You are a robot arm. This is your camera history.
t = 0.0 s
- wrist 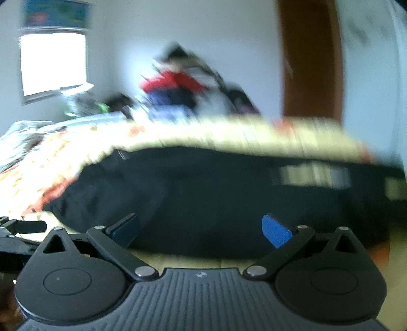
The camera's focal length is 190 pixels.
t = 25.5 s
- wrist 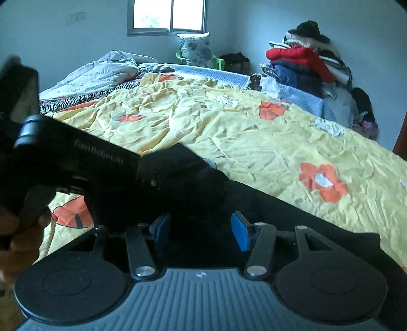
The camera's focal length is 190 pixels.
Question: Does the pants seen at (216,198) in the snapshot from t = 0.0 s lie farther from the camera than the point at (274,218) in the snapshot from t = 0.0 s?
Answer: yes

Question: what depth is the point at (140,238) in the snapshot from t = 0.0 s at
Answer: Close to 21.3 cm.

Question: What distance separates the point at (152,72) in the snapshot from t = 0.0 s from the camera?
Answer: 224.1 cm, roughly.

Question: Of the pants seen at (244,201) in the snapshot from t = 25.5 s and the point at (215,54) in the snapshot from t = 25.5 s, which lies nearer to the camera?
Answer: That's the pants seen at (244,201) in the snapshot from t = 25.5 s.

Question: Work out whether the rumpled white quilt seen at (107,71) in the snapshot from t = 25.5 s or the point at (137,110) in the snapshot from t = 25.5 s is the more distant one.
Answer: The rumpled white quilt seen at (107,71) in the snapshot from t = 25.5 s is further.

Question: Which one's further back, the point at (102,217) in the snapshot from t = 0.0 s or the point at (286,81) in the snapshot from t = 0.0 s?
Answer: The point at (286,81) in the snapshot from t = 0.0 s sits farther back.

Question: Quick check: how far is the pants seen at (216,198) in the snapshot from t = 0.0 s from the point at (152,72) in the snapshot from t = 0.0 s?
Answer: Best guess: 249.2 cm.

